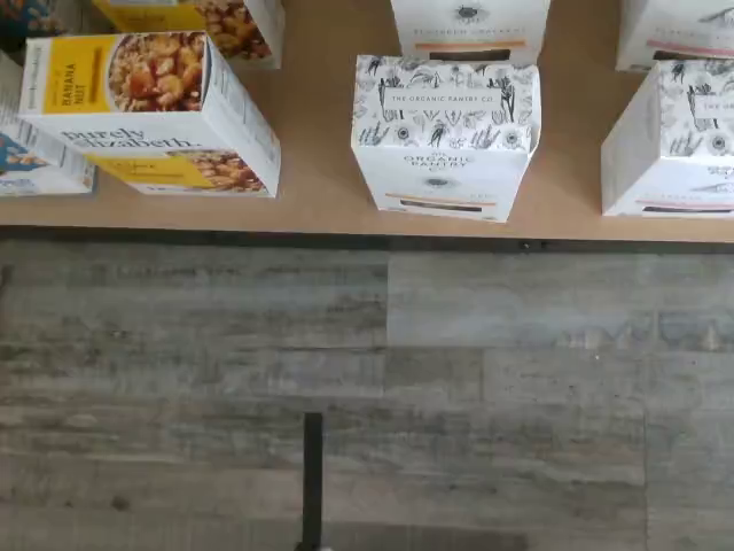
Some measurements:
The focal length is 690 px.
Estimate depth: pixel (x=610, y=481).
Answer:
65.4 centimeters
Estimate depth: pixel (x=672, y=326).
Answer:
66.8 centimeters
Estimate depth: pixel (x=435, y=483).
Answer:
67.2 centimeters
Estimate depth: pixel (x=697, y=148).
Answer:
44.0 centimeters
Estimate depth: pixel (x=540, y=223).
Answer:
62.5 centimeters
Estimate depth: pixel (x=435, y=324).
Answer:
69.5 centimeters
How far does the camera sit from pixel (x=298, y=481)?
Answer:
68.7 centimeters
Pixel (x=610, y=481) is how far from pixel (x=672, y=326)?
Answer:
15.9 centimeters
